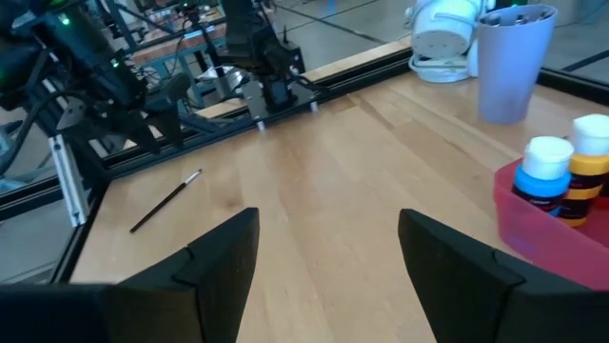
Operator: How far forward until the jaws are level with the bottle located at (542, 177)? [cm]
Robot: 11.3 centimetres
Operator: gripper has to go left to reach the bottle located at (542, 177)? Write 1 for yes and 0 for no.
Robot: 0
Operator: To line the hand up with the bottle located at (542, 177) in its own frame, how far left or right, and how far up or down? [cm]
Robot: right 16.5 centimetres and down 2.9 centimetres
